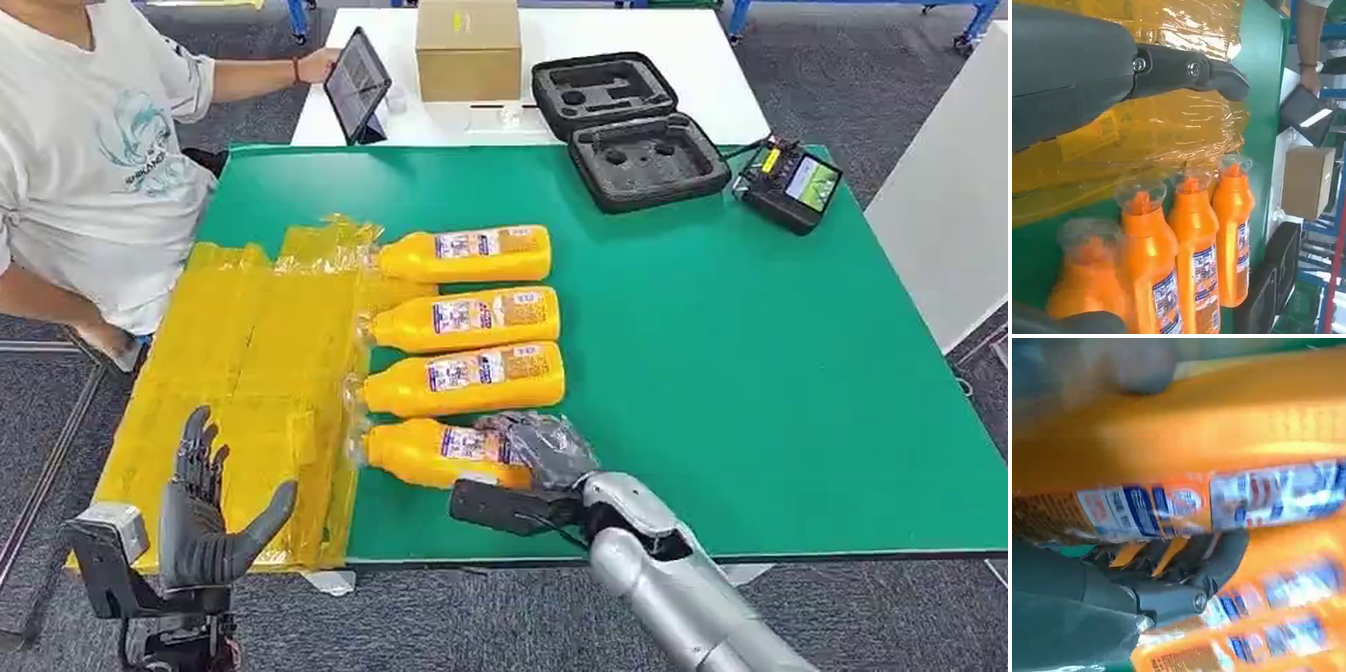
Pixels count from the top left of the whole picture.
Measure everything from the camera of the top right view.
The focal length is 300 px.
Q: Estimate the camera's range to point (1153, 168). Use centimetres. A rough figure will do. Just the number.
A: 41
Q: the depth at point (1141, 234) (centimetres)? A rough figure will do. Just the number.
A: 33
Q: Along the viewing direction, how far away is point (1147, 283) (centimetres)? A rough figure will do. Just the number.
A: 33
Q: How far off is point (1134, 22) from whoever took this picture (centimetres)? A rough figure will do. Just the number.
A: 35
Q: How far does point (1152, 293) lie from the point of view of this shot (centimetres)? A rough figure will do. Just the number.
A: 34
